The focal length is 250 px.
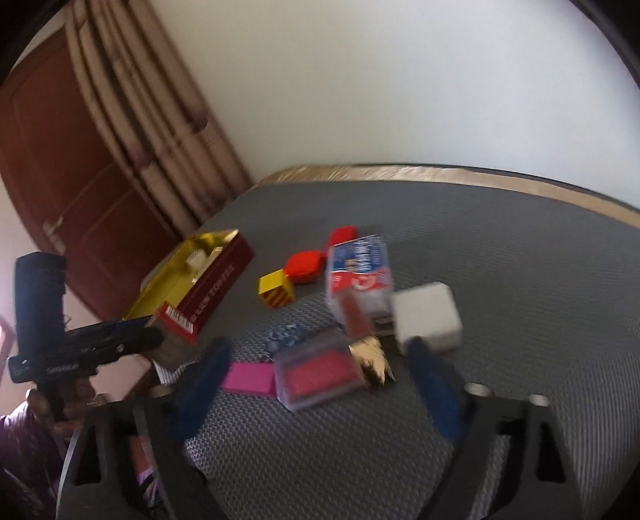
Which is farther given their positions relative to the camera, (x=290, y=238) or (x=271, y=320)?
(x=290, y=238)

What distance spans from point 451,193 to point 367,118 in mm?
249

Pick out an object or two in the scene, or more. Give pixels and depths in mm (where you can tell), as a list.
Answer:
- clear red-filled plastic case [320, 374]
- white cube charger [426, 315]: 187 mm

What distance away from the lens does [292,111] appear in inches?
21.66

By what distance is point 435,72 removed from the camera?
293mm

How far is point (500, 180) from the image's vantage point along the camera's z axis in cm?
31.2

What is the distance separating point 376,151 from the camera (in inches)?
19.64

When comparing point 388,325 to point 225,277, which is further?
point 225,277

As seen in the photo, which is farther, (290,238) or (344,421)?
(290,238)

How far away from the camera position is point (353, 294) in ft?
0.749

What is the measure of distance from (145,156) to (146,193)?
0.160 meters

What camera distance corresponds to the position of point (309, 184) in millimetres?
626

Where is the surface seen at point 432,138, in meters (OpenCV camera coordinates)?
(0.217, -0.247, 0.397)

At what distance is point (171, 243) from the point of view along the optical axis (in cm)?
99.1

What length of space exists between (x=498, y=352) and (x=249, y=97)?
80.7cm

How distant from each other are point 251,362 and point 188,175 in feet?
3.075

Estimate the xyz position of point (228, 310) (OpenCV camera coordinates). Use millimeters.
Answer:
(-140, 66, 359)

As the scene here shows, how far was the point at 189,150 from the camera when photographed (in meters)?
0.854
